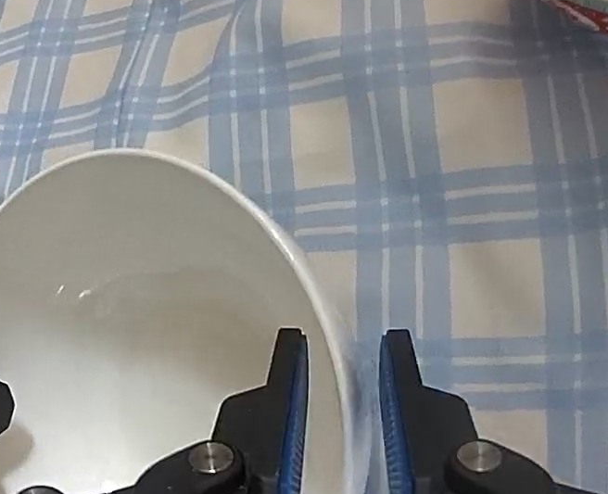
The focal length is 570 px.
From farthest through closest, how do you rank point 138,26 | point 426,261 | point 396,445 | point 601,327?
point 138,26
point 426,261
point 601,327
point 396,445

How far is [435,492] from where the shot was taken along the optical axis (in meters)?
0.07

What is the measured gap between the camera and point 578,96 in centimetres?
15.6

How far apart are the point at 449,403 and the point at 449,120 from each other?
4.03 inches

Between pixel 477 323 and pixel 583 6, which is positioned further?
pixel 477 323

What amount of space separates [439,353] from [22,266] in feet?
0.42

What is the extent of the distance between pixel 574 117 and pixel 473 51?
3.9 centimetres

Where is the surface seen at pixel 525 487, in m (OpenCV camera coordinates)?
(0.030, 0.035, 0.072)

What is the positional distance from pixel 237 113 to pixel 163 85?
4.1 centimetres

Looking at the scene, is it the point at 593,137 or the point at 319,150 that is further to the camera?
the point at 319,150

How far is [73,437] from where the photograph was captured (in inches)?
6.97

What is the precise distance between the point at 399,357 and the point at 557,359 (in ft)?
0.22

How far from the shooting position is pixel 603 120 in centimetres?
15.2

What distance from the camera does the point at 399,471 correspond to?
0.08m

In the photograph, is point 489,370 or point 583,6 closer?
point 583,6

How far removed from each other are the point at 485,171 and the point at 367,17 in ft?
0.23

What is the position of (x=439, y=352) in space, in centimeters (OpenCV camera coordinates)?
(3.9, 3.1, 16.3)

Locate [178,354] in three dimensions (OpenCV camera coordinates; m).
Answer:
(-0.039, 0.034, 0.174)

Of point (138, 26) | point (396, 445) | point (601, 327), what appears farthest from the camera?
point (138, 26)

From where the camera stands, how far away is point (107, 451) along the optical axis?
0.18 metres

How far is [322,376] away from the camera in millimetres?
146

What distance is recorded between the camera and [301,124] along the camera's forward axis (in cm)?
18.9

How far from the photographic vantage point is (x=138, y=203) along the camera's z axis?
15.3 cm
